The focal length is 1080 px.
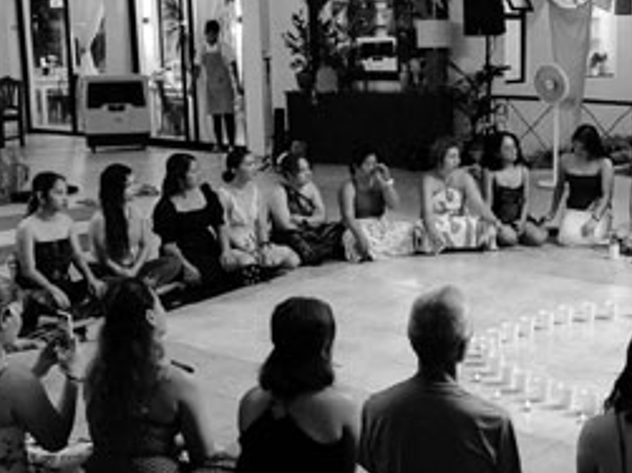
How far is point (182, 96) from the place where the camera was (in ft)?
48.6

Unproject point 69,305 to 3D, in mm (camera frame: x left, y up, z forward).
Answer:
(1313, -372, 6119)

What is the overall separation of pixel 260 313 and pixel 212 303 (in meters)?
0.40

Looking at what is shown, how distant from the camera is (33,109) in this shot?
16958 mm

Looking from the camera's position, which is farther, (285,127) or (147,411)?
(285,127)

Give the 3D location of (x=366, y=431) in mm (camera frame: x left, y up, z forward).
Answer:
(-136, -517, 2880)

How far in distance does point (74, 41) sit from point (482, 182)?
921 centimetres

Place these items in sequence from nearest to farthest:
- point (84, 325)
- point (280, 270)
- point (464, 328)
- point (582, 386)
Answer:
point (464, 328) → point (582, 386) → point (84, 325) → point (280, 270)

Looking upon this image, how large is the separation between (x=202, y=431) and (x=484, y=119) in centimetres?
947

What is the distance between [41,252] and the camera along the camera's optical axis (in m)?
6.15

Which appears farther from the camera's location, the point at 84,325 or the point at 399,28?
the point at 399,28

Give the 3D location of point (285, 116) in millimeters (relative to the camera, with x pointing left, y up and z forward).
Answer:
(354, 1475, 13468)

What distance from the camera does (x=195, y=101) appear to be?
14633 millimetres

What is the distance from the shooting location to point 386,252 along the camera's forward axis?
755 centimetres

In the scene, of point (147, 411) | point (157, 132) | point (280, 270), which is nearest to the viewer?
point (147, 411)

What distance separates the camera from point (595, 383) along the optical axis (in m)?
4.82

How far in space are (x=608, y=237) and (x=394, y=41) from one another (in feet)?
19.4

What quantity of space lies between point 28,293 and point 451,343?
147 inches

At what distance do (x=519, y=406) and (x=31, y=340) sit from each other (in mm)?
2568

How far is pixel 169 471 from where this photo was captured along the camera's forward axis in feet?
11.2

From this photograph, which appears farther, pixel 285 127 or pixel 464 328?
pixel 285 127

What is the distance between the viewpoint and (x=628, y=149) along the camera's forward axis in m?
12.0

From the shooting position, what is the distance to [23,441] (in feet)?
11.7
